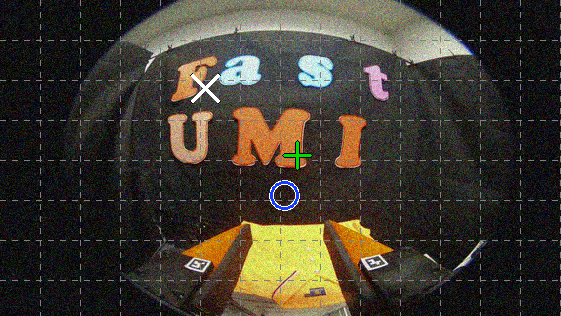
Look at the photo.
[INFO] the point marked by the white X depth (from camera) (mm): 698
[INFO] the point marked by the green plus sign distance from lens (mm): 773
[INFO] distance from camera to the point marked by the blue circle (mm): 790
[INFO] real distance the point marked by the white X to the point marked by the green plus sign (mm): 672
